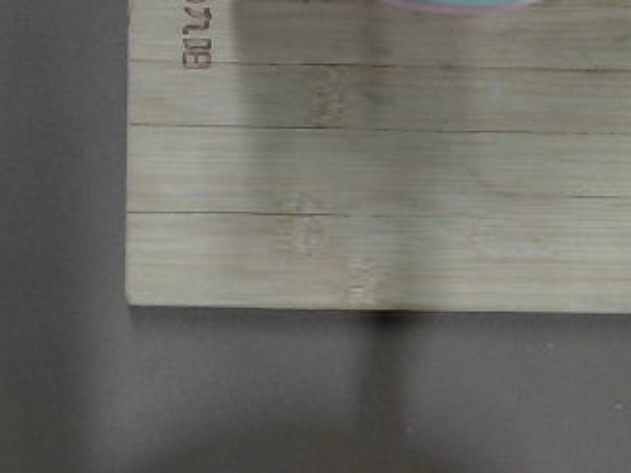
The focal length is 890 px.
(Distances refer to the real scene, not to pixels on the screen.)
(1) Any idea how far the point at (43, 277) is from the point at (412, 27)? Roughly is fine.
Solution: 16 cm
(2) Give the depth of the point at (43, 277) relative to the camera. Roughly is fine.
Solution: 32 cm
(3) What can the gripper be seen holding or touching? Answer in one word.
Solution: Nothing
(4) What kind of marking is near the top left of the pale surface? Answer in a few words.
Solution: Brown printed characters
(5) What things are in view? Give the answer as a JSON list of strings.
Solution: ["wooden board", "grey surface", "partly visible teal object with a pink rim"]
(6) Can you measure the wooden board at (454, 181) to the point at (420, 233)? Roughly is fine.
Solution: 2 cm
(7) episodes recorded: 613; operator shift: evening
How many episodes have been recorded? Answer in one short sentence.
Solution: 613 episodes have been recorded.
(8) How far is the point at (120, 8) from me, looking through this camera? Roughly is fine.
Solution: 31 cm
